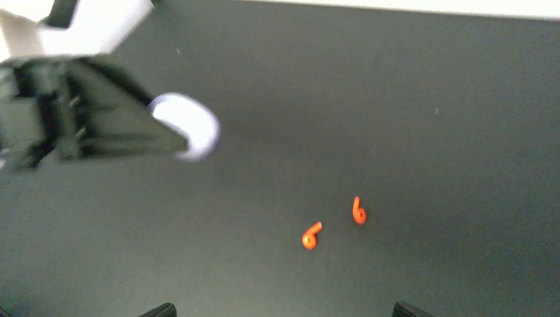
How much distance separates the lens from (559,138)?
0.348 meters

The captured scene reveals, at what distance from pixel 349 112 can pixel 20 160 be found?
1.251ft

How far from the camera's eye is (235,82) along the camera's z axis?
525 millimetres

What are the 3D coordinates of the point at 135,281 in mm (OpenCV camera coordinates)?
(-185, 161, 372)

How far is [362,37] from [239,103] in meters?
0.252

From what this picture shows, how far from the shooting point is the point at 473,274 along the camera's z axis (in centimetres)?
29.5

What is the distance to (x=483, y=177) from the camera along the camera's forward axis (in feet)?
1.127

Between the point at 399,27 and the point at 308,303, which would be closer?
the point at 308,303

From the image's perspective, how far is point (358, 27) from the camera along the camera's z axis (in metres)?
0.531

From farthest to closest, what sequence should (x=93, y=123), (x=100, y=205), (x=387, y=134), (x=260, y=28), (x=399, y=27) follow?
(x=260, y=28)
(x=399, y=27)
(x=100, y=205)
(x=387, y=134)
(x=93, y=123)

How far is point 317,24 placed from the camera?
561 millimetres

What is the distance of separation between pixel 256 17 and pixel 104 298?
1.894 feet

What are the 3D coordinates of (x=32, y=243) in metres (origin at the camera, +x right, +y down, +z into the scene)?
(-0.382, 0.131, 0.441)

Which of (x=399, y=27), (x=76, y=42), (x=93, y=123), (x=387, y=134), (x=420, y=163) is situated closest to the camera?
(x=93, y=123)

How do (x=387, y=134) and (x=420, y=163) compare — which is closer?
(x=420, y=163)

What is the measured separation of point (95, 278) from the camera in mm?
387

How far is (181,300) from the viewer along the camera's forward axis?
347 mm

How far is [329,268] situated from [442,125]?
247 millimetres

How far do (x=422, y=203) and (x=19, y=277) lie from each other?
1.870 feet

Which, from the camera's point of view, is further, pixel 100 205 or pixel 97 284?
pixel 100 205

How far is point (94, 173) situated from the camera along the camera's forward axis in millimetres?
488

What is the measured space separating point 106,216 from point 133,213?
0.157ft

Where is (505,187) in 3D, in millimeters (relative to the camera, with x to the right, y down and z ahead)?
(269, 33, 332)
